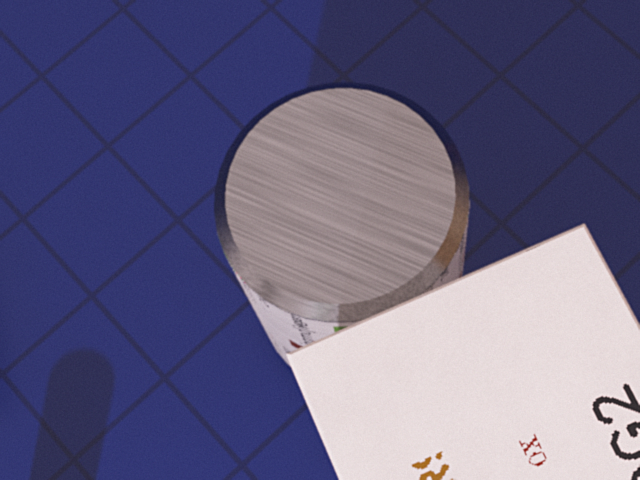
Input: Next: point [459, 392] or the can at [340, 209], which is closer to the camera?
Output: Point [459, 392].
Input: Point [436, 351] vs point [136, 205]: is the first one nearer the camera?
Output: Yes.
Input: Could you estimate how far point [238, 271] is from the camera? (Unit: centimetres)
Output: Roughly 32.7 cm.
Input: Measure how far point [136, 205] and the can at [340, 209] are from each other. (Unit: centimetres)
Output: Roughly 14.8 cm.
Input: Tell me how far into the scene point [280, 315] sits, measured from the camera. (Unit: centimetres)
Output: Roughly 33.2 cm.
